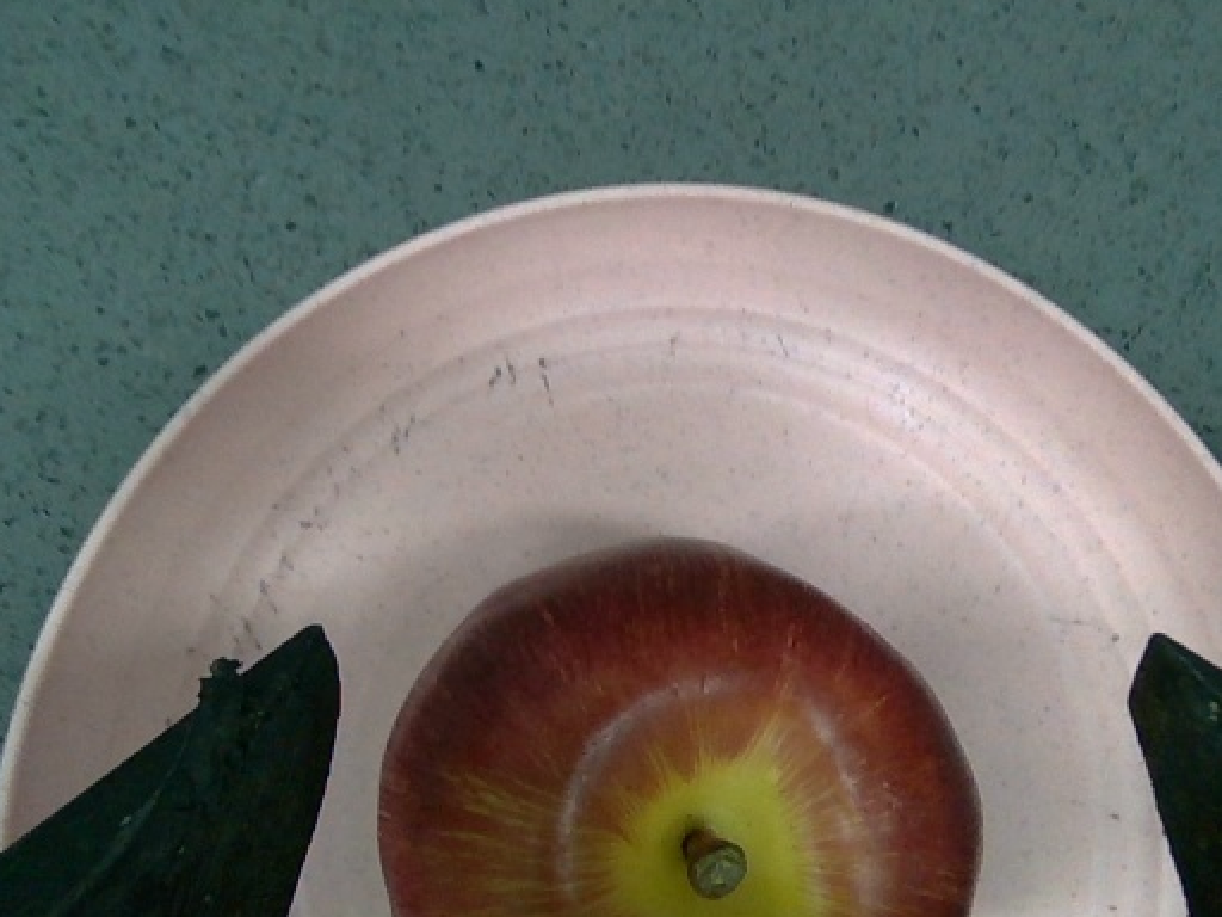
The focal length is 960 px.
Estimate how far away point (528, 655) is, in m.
0.111
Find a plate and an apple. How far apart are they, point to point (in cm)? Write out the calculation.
Plate: at (786, 378), depth ≈ 20.1 cm
Apple: at (679, 803), depth ≈ 10.6 cm
Difference across the image ≈ 6.5 cm
Depth difference = 20.1 − 10.6 = 9.5 cm
Total distance = √(difference across the image² + depth difference²) = √(6.5² + 9.5²) = 11.5 cm
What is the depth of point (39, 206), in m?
0.202
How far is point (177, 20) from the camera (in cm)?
21.9
